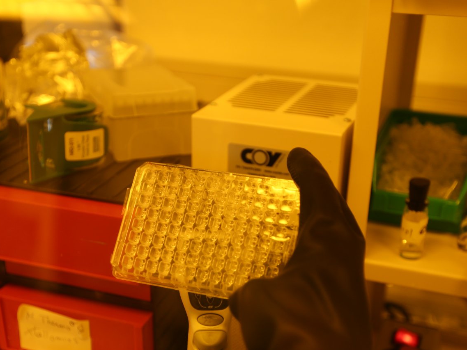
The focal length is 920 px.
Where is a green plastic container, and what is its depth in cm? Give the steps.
Location: (436, 205)
Opposite edges: (399, 223), (458, 116)
Apparent size = sqrt((458 - 399)**2 + (223 - 116)**2) = 122 px
Real size ~ 11.9 cm
Depth = focal length * real size / apparent size = 920 * 11.9 / 122 = 89.7 cm
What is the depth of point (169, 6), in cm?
108.4
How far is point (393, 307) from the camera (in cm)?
115.1
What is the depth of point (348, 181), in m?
0.836
